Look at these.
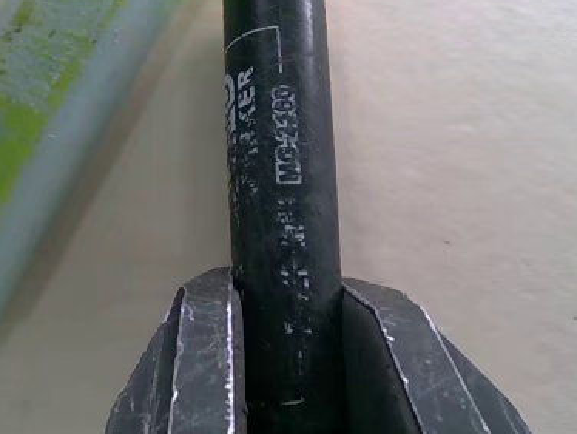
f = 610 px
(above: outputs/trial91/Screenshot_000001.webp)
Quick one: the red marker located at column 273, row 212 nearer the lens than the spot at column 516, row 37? yes
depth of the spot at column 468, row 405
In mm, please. 66 millimeters
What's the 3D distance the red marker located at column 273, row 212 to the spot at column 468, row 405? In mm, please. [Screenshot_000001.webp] 39 millimeters
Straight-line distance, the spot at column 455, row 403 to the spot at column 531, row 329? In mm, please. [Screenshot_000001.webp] 49 millimeters
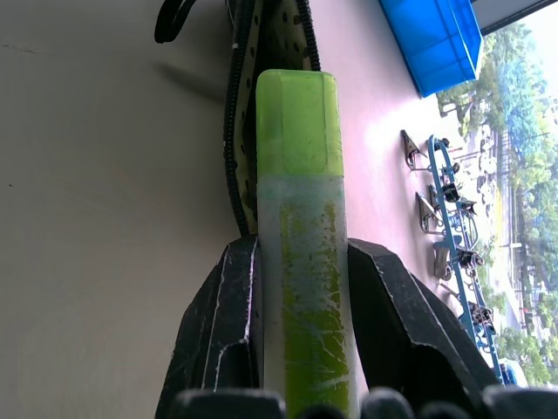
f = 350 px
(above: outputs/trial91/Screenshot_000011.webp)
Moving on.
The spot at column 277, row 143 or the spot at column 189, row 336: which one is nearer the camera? the spot at column 189, row 336
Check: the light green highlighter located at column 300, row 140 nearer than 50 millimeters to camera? no
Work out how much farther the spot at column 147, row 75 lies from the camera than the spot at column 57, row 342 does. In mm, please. 48 millimeters
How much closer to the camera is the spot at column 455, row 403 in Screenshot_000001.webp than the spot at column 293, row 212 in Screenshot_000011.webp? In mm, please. 22 millimeters
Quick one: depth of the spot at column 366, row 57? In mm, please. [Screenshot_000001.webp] 121 millimeters
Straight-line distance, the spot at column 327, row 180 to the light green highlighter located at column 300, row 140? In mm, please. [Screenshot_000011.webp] 13 millimeters
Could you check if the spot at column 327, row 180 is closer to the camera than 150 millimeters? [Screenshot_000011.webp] yes
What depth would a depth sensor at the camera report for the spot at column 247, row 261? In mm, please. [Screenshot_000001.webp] 91 millimeters
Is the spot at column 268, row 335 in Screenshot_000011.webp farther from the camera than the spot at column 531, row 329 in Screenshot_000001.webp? no
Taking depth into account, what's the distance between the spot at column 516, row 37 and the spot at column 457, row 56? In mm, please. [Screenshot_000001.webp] 13 millimeters
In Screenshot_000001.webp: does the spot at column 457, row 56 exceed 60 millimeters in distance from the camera yes
